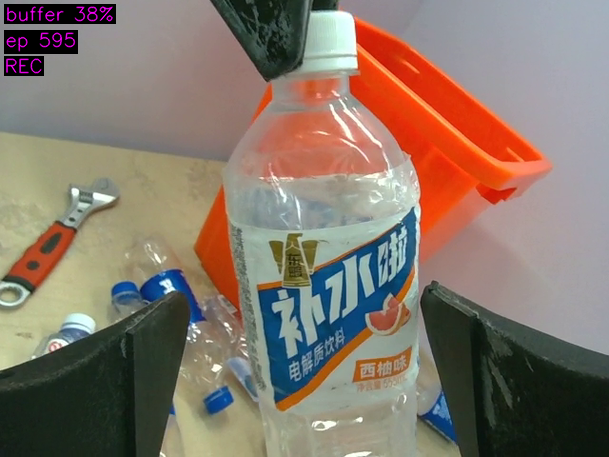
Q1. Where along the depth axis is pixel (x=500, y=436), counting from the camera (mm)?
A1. 85 mm

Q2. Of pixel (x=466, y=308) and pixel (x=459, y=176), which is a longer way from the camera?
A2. pixel (x=459, y=176)

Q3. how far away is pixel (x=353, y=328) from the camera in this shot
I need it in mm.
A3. 126 mm

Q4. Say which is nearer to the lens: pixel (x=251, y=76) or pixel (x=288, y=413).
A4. pixel (x=288, y=413)

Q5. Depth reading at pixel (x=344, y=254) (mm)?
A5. 119 mm

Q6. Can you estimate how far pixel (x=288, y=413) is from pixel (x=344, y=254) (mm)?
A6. 57 mm

